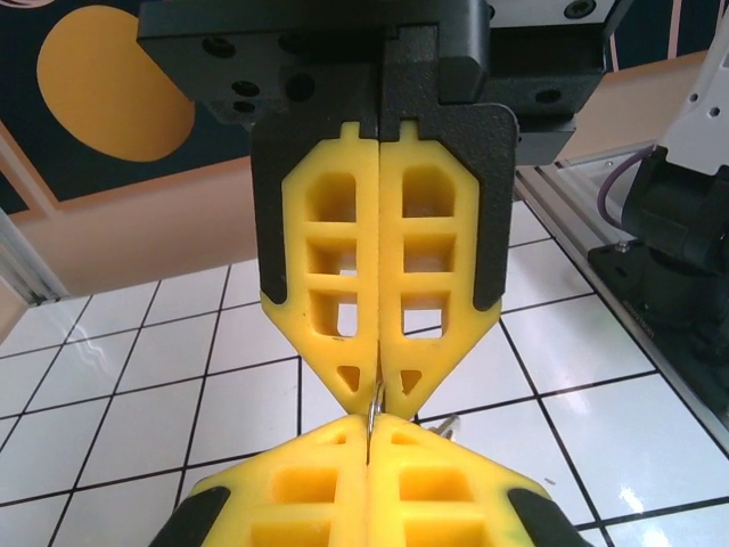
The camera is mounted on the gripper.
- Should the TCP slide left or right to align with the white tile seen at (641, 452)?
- right
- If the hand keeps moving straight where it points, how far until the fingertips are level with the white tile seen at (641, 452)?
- 15.9 cm
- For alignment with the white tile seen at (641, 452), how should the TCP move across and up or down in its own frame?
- right: 19.5 cm; down: 17.9 cm
